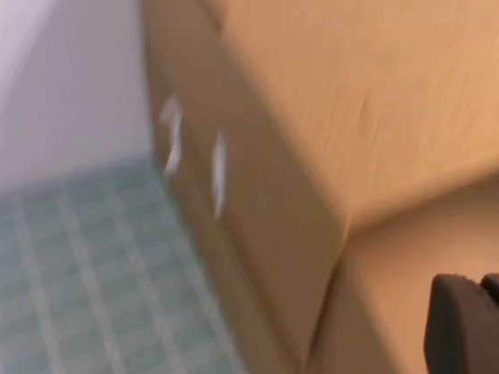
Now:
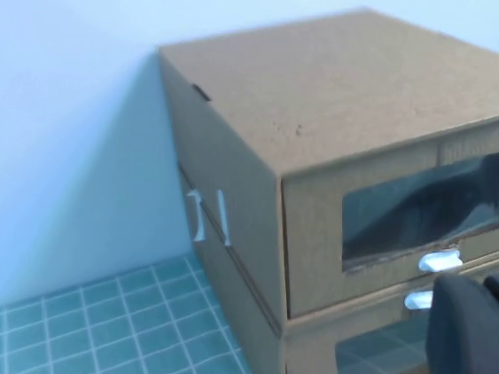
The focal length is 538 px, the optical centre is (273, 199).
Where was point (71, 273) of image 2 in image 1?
[2, 189]
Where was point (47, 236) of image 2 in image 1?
out of view
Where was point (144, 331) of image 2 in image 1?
[103, 271]
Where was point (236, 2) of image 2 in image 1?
out of view
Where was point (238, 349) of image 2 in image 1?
[216, 298]
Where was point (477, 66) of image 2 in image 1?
out of view
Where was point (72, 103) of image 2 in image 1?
out of view
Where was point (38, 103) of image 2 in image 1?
out of view
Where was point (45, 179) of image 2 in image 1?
out of view
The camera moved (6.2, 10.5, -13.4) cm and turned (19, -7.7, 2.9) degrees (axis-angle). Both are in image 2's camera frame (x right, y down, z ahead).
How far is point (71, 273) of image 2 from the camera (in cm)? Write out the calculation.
In image 1: (2, 189)
Lens distortion: small
Without the rotation = (2, 189) rotated by (-19, 7.7, -2.9) degrees = (81, 381)
Parallax in y = 381 − 273 = 108 px
Pixels from centre = 381 − 199 = 182 px
Depth = (focal length × move down − pixels from centre × move ahead) / parallax = (538 × 10.5 − 182 × (-13.4)) / 108 = (5649 − (-2438.8)) / 108 = 8087.8 / 108 = 74.9 cm
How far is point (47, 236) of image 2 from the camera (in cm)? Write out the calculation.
In image 1: out of view, so can't triangulate
Estimated depth ≈ 70.9 cm
